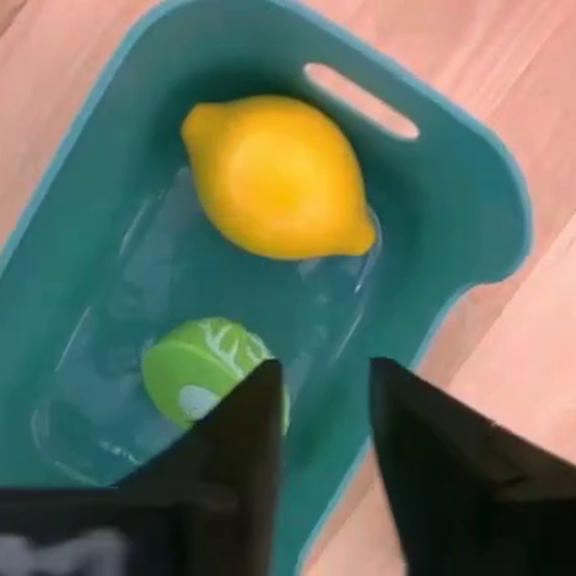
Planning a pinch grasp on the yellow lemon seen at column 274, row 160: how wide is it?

1.7 in

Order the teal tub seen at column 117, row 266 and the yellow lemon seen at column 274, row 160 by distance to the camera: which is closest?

The yellow lemon

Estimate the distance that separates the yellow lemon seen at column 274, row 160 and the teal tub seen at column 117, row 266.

2.6 in

